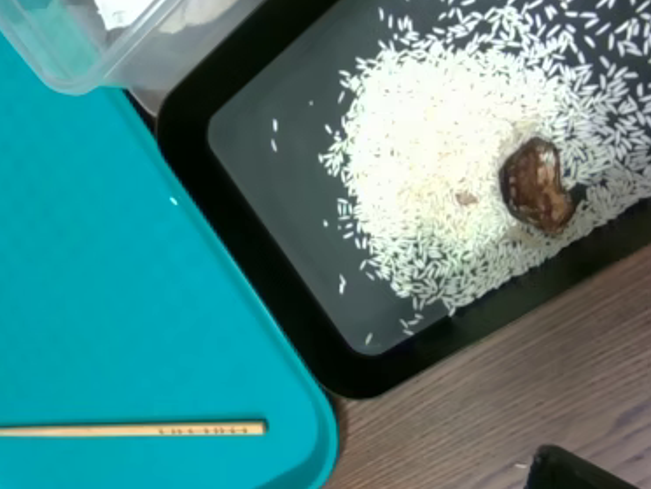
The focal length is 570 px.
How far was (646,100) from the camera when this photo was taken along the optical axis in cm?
27.2

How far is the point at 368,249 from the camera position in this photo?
1.022ft

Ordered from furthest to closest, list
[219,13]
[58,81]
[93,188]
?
1. [93,188]
2. [219,13]
3. [58,81]

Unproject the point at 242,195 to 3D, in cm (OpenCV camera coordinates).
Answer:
(-4.8, -2.8, 32.5)

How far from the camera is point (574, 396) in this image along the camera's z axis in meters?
0.297

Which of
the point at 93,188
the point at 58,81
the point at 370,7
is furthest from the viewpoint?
the point at 93,188

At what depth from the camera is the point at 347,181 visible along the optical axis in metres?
0.309

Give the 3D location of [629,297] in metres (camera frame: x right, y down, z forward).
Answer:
(0.141, 0.025, 0.285)

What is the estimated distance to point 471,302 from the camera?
0.987ft

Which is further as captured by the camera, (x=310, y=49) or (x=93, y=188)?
(x=93, y=188)

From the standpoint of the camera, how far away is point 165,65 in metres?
0.268

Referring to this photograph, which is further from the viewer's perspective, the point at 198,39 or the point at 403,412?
the point at 403,412

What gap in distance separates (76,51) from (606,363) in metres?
0.299

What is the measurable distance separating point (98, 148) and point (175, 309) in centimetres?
11.3

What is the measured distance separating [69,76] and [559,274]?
0.238 metres

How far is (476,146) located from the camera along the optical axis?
0.955 feet

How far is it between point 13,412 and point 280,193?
266mm

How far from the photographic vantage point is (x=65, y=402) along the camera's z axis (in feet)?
1.236

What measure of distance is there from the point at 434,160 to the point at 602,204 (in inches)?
3.08

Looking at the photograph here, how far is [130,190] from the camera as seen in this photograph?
0.343m

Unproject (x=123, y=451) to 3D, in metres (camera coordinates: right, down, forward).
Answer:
(-0.138, 0.141, 0.369)

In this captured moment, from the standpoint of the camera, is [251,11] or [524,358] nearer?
[251,11]

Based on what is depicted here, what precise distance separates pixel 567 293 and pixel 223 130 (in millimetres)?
195
